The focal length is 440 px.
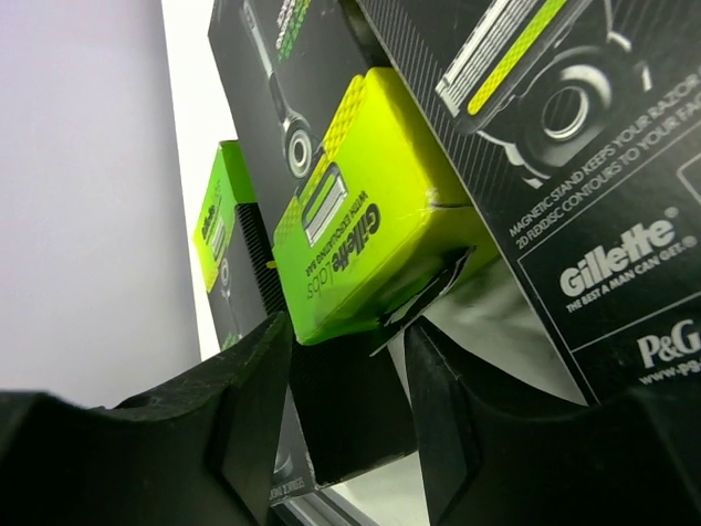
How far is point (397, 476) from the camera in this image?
216 millimetres

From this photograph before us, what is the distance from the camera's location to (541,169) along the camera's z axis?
75 millimetres

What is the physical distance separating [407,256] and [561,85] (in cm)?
5.8

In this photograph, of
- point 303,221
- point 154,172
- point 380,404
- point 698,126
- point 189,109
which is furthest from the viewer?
point 154,172

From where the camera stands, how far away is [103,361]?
572 mm

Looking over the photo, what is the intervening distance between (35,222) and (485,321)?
23.40 inches

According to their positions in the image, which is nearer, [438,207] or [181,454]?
[181,454]

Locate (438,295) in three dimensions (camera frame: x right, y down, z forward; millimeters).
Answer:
(27, 10, 135)

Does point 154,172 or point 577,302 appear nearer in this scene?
point 577,302

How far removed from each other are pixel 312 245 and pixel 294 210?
0.018 meters

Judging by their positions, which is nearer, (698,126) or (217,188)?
(698,126)

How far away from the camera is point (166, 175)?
2.064 feet

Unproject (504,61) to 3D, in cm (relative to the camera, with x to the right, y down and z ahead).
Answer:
(2.8, -3.7, 7.9)

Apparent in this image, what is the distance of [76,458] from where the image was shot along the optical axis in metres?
0.042

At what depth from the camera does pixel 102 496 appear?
0.046 meters

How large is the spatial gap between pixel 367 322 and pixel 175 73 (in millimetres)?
539

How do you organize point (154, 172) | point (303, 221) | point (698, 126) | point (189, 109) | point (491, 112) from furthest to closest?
point (154, 172), point (189, 109), point (303, 221), point (491, 112), point (698, 126)

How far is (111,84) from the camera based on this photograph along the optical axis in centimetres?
59.9

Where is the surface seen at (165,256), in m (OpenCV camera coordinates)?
(-0.266, -0.009, 0.622)

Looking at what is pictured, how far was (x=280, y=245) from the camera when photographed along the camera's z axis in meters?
0.181

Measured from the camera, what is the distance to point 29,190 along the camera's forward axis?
542 millimetres

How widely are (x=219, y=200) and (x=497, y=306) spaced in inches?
6.77

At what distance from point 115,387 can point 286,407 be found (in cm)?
49.8
